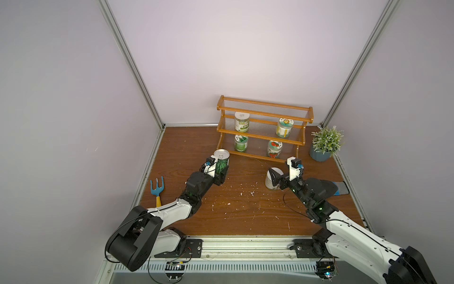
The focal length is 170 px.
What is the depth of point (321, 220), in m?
0.58
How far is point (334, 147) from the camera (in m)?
0.91
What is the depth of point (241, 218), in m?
0.83
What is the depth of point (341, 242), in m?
0.60
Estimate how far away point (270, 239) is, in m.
0.78
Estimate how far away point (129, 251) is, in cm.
41.5
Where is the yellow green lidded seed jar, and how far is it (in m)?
(284, 129), 0.907 m
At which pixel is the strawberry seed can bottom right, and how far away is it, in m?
(274, 147), 0.979 m
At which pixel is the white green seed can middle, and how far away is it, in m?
(242, 119), 0.920 m
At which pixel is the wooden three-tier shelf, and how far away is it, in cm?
(264, 131), 99.0 cm
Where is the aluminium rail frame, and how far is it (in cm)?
(249, 260), 72.6 cm
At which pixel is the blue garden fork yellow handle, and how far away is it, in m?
(158, 190), 0.929 m
